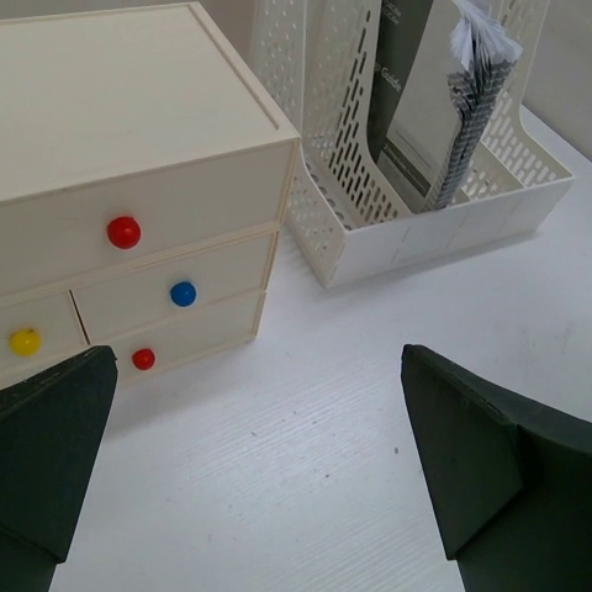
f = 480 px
fingertip approach offset of the box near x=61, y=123	0.166 metres
the box lateral side relative to the gripper	Left
